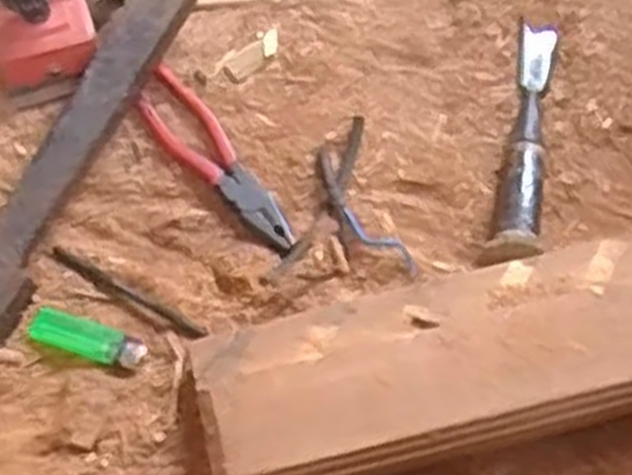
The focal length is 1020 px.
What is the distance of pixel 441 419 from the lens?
65.4cm

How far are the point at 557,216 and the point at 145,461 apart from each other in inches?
14.08

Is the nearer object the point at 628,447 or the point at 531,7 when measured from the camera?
the point at 628,447

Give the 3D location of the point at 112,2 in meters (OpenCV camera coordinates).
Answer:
(-0.173, -0.200, 0.858)

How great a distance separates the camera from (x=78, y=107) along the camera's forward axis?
77.6cm

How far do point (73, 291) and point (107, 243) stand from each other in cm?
4.7

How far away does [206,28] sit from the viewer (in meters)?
0.864

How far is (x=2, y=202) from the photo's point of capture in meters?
0.792

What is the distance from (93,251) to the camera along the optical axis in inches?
30.37

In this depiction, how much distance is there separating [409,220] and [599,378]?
19.1 centimetres

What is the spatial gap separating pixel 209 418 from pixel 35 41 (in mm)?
344

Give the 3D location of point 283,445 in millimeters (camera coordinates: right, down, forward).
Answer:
(-21, 133, 662)

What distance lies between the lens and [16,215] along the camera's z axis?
74.5 centimetres

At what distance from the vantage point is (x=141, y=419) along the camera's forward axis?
2.326 feet

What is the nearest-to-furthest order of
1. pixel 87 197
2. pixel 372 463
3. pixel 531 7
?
pixel 372 463 < pixel 87 197 < pixel 531 7

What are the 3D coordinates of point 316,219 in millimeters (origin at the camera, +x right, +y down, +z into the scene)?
(1, -14, 780)

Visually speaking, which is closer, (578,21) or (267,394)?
(267,394)

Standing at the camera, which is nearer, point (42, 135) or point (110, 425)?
point (110, 425)

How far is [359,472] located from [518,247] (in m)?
0.198

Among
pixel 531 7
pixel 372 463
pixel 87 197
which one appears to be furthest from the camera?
pixel 531 7

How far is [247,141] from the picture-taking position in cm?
81.5

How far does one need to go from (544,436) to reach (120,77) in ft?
1.352

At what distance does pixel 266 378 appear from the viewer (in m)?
0.681
